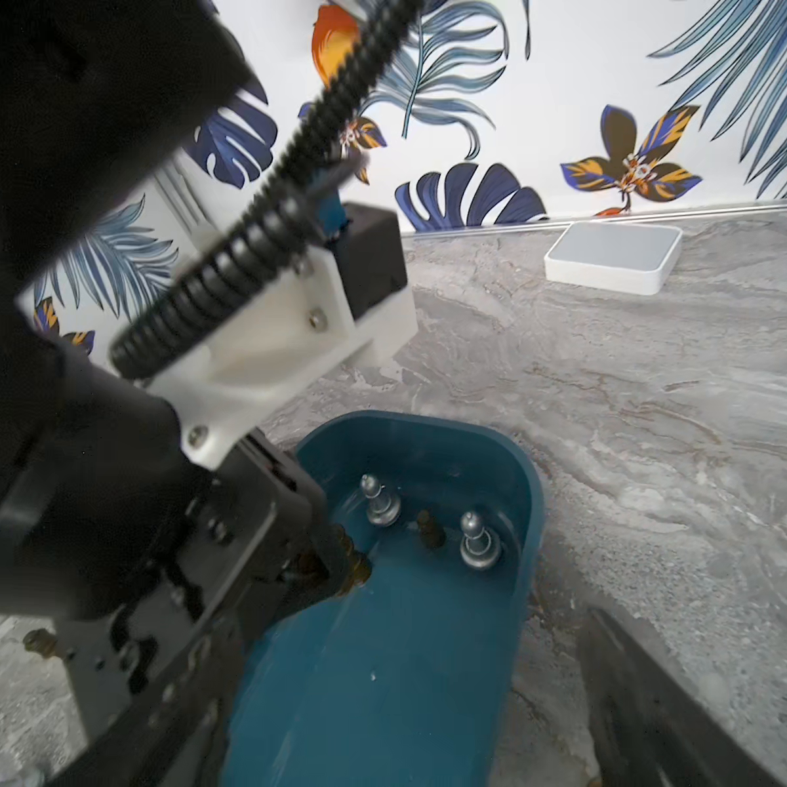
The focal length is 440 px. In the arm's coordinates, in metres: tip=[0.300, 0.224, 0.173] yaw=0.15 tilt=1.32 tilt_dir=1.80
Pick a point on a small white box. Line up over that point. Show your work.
Small white box: pixel (610, 255)
Spot straight below the gripper: (517, 784)
Error right in the image ≈ 0.145 m
Error up in the image ≈ 0.340 m
Image right, in the arm's axes = (cos(yaw), sin(yaw)) = (cos(0.15), sin(0.15)) = (0.989, 0.149)
Image up, in the arm's axes = (-sin(yaw), cos(yaw)) = (-0.149, 0.989)
Move = error right × image right + error up × image up = 0.145 × (0.989, 0.149) + 0.340 × (-0.149, 0.989) = (0.093, 0.358) m
Target = tip + move = (0.300, 0.224) + (0.093, 0.358) = (0.393, 0.582) m
Length of the move = √(0.093² + 0.358²) = 0.370 m
Lined up to begin with (within 0.02 m)? 0.370 ≥ 0.02, so no
